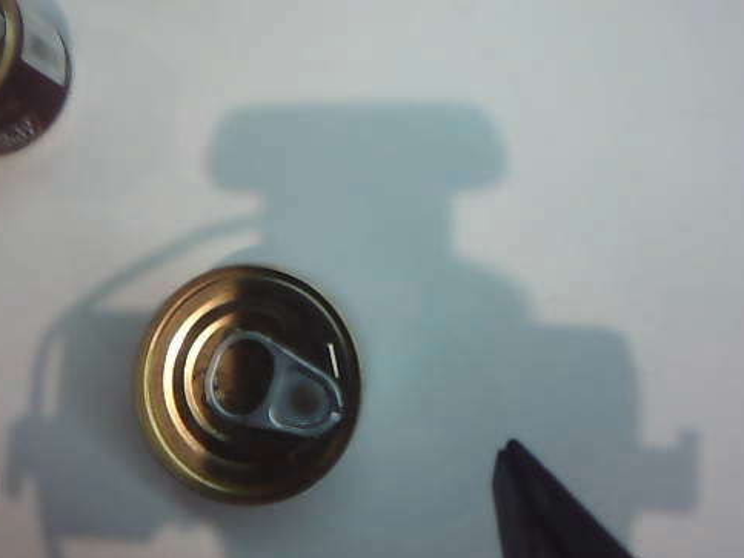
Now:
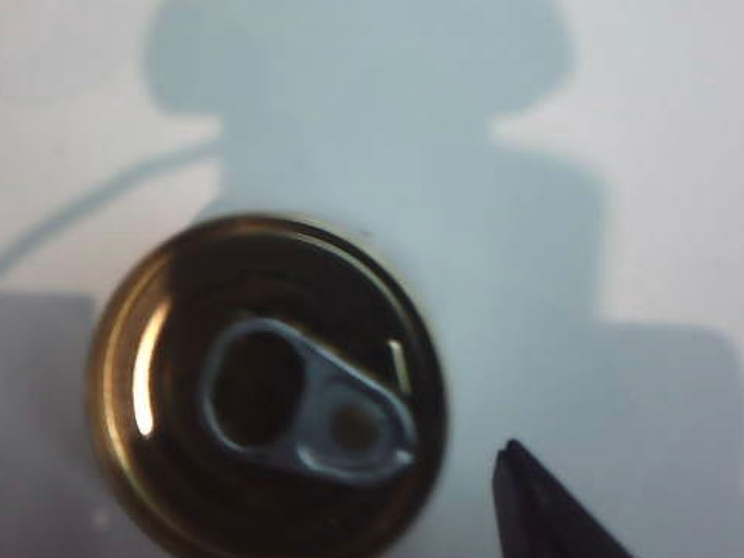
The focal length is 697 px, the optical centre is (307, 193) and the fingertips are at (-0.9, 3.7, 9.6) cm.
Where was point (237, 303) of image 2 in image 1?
[233, 322]
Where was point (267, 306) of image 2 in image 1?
[252, 323]
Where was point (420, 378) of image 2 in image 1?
[346, 366]
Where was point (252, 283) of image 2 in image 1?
[242, 309]
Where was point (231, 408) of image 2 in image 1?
[226, 390]
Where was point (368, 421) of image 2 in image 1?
[313, 395]
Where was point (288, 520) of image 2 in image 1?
[262, 462]
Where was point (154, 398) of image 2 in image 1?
[176, 385]
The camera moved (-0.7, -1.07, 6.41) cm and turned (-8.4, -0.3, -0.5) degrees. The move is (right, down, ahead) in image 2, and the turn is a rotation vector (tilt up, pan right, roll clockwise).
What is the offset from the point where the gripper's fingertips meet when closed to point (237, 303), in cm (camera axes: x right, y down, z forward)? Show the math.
In image 1: (233, 322)
Lens distortion: small
With the camera's turn undone = (233, 322) rotated by (8.4, 0.3, 0.5) degrees = (237, 218)
Shift in y = 218 - 303 = -85 px
Pixels from centre = 218 - 193 = 25 px
Depth = (focal length · move down - pixels from centre · move ahead) / shift = (697 · (-1.07) - 25 · 6.41) / (-85) = (-745.79 - 160.25) / (-85) = -906.04 / (-85) = 10.7 cm
Right of the camera = (x - centre x) · depth / focal length = (237 - 307) · 10.7 / 697 = -1.1 cm
Down from the camera = (y - centre y) · depth / focal length = (303 - 193) · 10.7 / 697 = 1.7 cm
From the fingertips = (right, down, depth) - fingertips = (-1.1, 1.7, 10.7) - (-0.9, 3.7, 9.6) = (-0.2, -2.0, 1.1) cm
Is that point where the fingertips would close? no
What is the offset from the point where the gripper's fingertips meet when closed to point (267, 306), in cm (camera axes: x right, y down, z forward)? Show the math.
In image 1: (252, 323)
Lens distortion: small
With the camera's turn undone = (252, 323) rotated by (8.4, 0.3, 0.5) degrees = (256, 219)
Shift in y = 219 - 306 = -87 px
Pixels from centre = 219 - 193 = 26 px
Depth = (focal length · move down - pixels from centre · move ahead) / shift = (697 · (-1.07) - 26 · 6.41) / (-87) = (-745.79 - 166.66) / (-87) = -912.45 / (-87) = 10.5 cm
Right of the camera = (x - centre x) · depth / focal length = (267 - 307) · 10.5 / 697 = -0.6 cm
Down from the camera = (y - centre y) · depth / focal length = (306 - 193) · 10.5 / 697 = 1.7 cm
From the fingertips = (right, down, depth) - fingertips = (-0.6, 1.7, 10.5) - (-0.9, 3.7, 9.6) = (0.3, -2.0, 0.9) cm
Is that point where the fingertips would close? no
